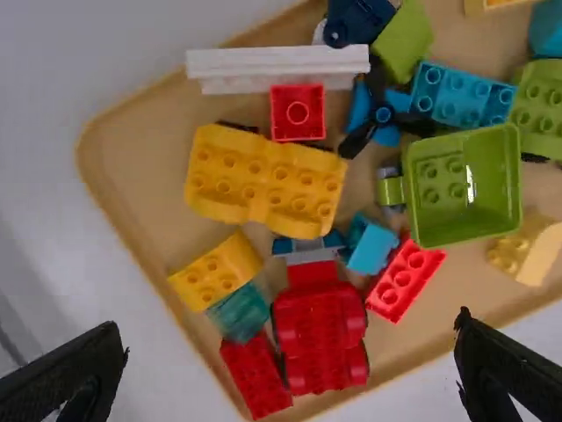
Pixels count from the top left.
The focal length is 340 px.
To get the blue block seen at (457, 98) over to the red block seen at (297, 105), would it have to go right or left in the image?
Left
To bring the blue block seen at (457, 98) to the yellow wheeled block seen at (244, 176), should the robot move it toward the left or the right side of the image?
Left
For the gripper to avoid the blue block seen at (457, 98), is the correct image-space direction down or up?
Down
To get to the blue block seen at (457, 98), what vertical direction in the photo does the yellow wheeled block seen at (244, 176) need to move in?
Up
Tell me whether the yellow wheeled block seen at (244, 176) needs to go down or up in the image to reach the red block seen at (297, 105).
Up
